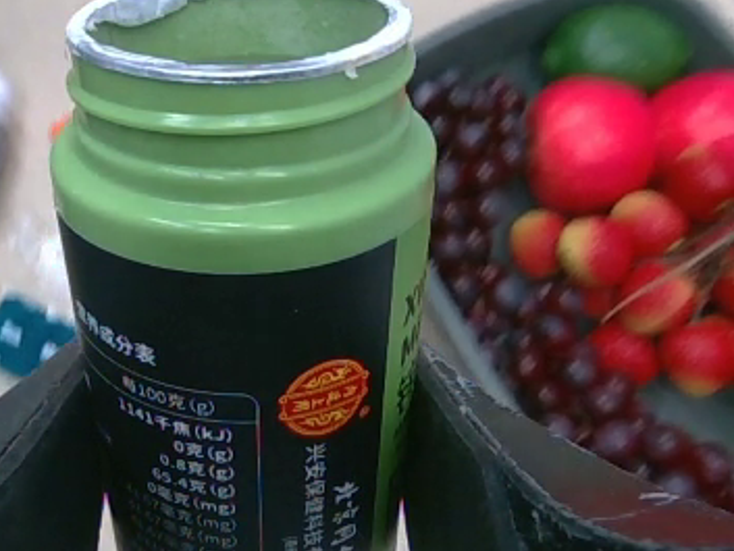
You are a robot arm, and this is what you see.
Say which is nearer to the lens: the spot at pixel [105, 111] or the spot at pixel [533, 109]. The spot at pixel [105, 111].
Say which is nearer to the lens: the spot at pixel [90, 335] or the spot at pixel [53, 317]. The spot at pixel [90, 335].
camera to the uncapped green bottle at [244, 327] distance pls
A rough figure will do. 0.09 meters.
